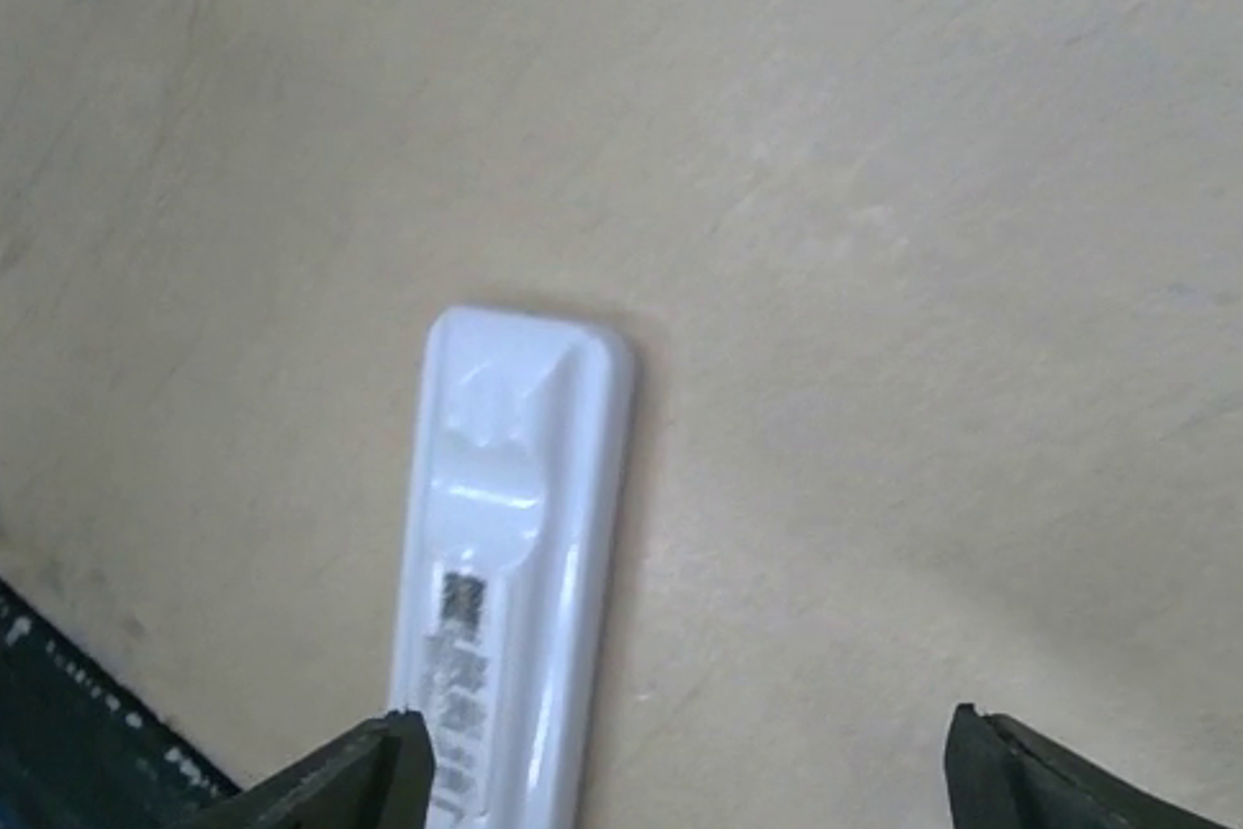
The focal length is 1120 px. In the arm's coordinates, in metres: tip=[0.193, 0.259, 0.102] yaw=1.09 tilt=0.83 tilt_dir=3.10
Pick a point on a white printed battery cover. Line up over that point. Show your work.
White printed battery cover: at (527, 376)
Spot straight below the gripper: (880, 600)
Offset right in the picture ≈ -0.070 m
Offset up in the picture ≈ 0.047 m
Picture right, in the arm's axes = (cos(yaw), sin(yaw)) = (cos(1.09), sin(1.09)) = (0.462, 0.887)
Picture up, in the arm's axes = (-sin(yaw), cos(yaw)) = (-0.887, 0.462)
Move = offset right × picture right + offset up × picture up = -0.070 × (0.462, 0.887) + 0.047 × (-0.887, 0.462) = (-0.074, -0.040) m
New position = tip + move = (0.193, 0.259) + (-0.074, -0.040) = (0.119, 0.219) m
Length of the move = √((-0.074)² + (-0.040)²) = 0.084 m
Lined up to begin with (within 0.02 m)? 0.084 ≥ 0.02, so no
